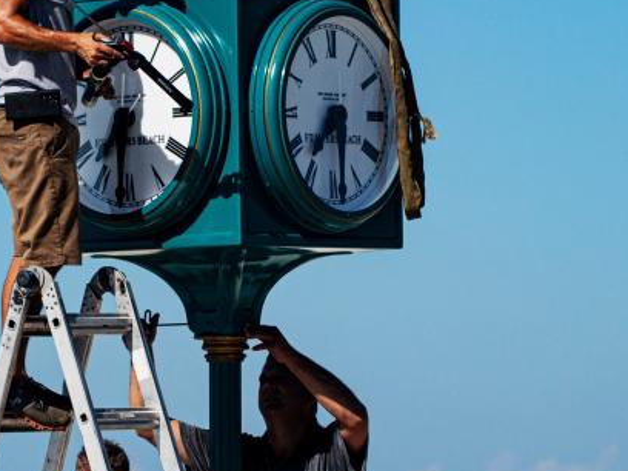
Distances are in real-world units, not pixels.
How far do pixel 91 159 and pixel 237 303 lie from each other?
67cm

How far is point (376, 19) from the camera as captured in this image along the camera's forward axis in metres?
15.0

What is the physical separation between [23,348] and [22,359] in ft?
0.11

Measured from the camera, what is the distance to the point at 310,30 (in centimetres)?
1442

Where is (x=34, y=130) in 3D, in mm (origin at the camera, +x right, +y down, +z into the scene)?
(-838, -316, 13552)

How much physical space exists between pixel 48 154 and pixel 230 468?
4.86 ft

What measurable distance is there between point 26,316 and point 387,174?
6.96 feet

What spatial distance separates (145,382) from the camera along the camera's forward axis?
13498mm

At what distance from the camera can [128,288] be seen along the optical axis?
1366 centimetres

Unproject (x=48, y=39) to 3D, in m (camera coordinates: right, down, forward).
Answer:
(-0.78, -0.58, 13.30)

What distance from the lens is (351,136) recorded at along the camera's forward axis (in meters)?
14.8

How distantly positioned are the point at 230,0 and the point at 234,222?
0.75 m

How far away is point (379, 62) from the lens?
15099 millimetres

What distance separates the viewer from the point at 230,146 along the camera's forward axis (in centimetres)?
1408

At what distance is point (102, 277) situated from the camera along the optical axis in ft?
45.4

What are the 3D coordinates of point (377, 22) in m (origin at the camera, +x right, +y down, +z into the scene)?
(0.21, -0.71, 15.03)

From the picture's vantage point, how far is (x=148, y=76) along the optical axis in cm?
1425

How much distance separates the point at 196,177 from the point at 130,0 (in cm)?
84
